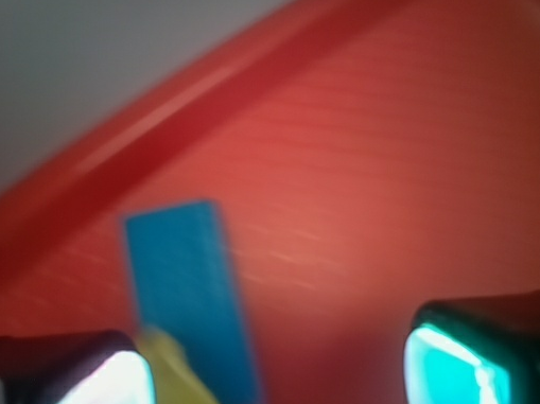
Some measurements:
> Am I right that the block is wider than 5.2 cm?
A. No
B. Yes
A
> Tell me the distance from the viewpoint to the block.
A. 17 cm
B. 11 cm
B
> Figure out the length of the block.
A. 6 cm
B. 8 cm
A
